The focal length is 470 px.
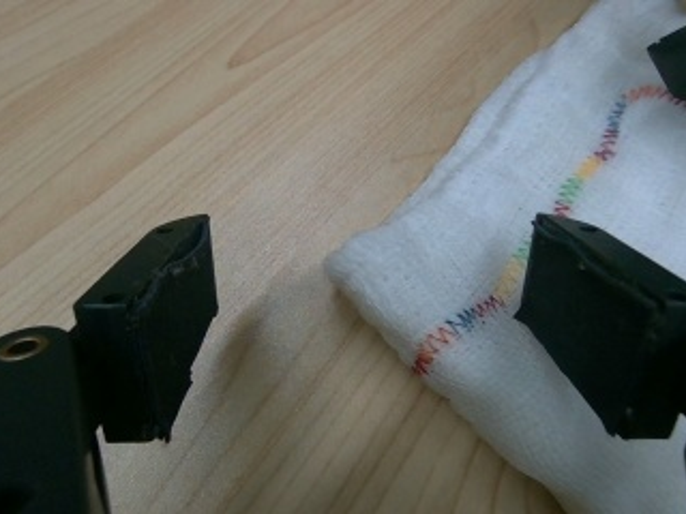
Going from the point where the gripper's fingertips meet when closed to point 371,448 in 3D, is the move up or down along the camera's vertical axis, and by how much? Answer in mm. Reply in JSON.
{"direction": "down", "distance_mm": 47}

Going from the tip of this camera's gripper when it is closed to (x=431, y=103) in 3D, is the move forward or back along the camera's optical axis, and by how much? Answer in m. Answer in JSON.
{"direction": "forward", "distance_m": 0.036}

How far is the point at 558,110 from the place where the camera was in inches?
4.84

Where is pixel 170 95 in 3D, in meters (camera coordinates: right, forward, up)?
(-0.054, 0.144, 0.050)

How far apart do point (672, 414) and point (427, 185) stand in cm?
7.7

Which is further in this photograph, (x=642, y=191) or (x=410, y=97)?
(x=410, y=97)

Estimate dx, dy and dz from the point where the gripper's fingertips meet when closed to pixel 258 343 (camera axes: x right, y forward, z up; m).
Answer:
(-0.024, 0.004, -0.025)

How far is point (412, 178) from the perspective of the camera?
13.2 cm

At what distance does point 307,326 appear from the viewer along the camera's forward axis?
0.372 feet

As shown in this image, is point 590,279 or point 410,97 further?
point 410,97

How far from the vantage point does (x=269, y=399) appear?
10.6 centimetres

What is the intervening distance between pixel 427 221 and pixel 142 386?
64 millimetres

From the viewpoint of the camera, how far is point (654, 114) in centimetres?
13.1

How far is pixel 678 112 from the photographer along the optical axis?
0.132m

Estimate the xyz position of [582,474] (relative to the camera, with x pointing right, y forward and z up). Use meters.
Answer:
(0.043, 0.083, -0.039)

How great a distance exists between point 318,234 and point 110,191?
60mm

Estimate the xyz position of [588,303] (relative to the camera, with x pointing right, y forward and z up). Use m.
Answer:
(0.041, 0.078, -0.008)

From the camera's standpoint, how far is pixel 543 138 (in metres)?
0.118

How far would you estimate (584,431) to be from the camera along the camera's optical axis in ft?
0.280

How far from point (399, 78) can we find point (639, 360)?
0.110 metres

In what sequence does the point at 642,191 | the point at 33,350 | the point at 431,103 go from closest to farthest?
1. the point at 33,350
2. the point at 642,191
3. the point at 431,103

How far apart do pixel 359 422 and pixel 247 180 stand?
71mm

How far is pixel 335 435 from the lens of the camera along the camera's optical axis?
0.103m

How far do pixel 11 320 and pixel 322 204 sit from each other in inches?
3.27

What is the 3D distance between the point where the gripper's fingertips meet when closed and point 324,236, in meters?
0.018

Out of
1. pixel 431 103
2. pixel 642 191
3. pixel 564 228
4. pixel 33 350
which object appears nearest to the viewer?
pixel 33 350

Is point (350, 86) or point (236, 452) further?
point (350, 86)
